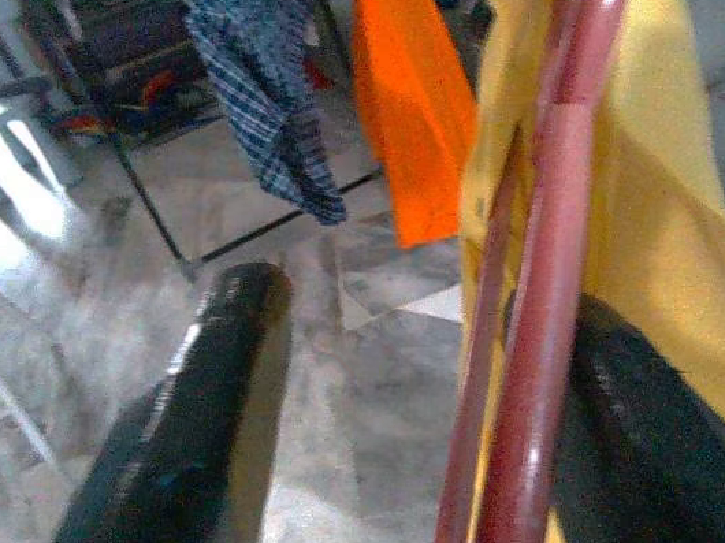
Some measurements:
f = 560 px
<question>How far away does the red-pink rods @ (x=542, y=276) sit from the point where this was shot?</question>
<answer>7.4 centimetres.</answer>
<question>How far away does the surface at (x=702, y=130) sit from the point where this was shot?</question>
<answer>11.8 centimetres.</answer>
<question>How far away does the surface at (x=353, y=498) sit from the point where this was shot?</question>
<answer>85.7 centimetres.</answer>
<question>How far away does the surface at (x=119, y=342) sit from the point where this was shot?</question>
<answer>117.0 centimetres.</answer>
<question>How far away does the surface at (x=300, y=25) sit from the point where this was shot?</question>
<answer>71.9 centimetres.</answer>
